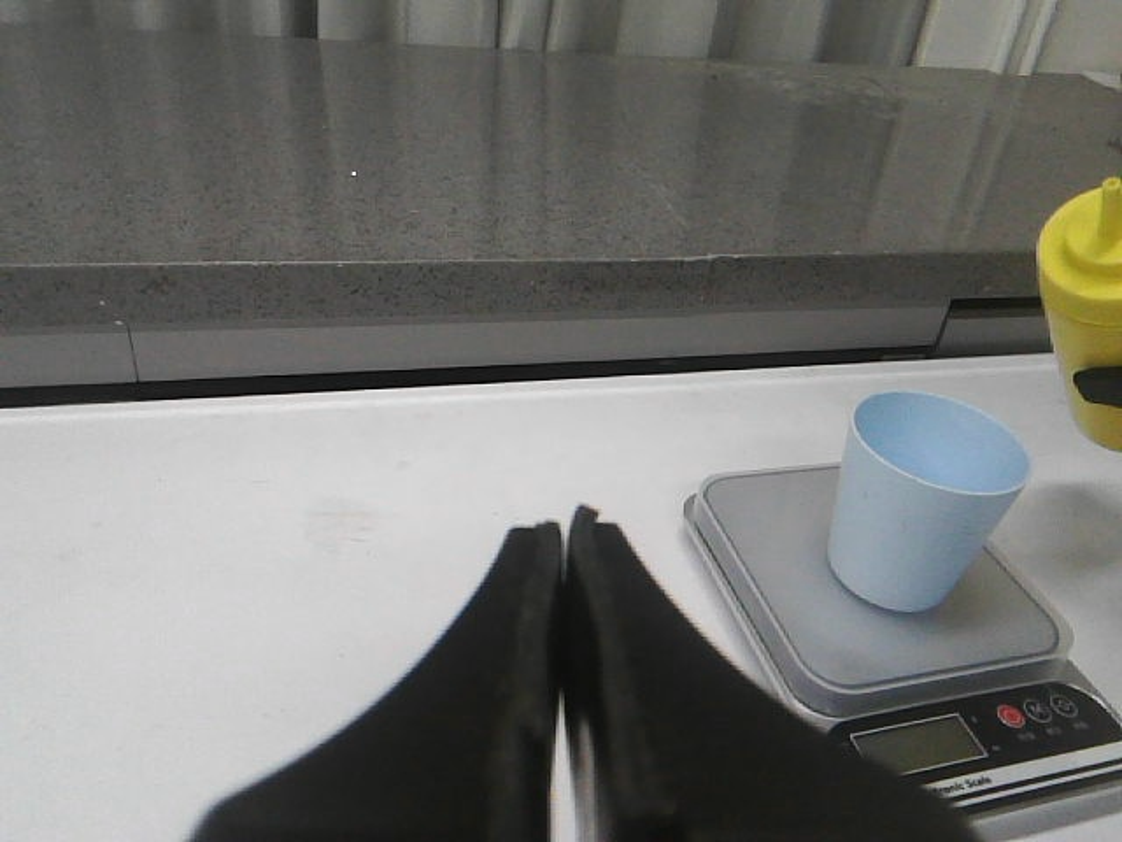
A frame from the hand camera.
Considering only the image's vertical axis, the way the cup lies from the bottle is down.
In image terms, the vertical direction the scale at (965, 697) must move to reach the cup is up.
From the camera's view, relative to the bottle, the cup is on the left.
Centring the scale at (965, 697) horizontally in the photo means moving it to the left.
